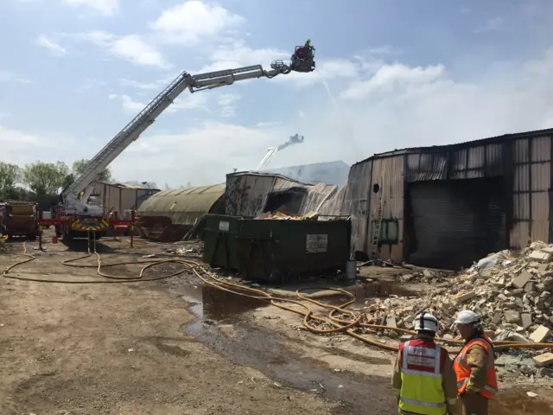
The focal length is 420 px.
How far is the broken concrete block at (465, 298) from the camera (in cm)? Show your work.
Edges: (455, 301), (475, 292)
True size ~ 40.5 cm
Size in pixels = sqrt((475 - 455)**2 + (301 - 292)**2) = 22 px
Depth = focal length * true size / size in pixels = 420 * 40.5 / 22 = 773.2 cm
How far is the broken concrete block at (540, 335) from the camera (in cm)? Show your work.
Edges: (544, 325), (534, 342)
True size ~ 28.2 cm
Size in pixels = sqrt((544 - 534)**2 + (342 - 325)**2) = 20 px
Depth = focal length * true size / size in pixels = 420 * 28.2 / 20 = 592.2 cm
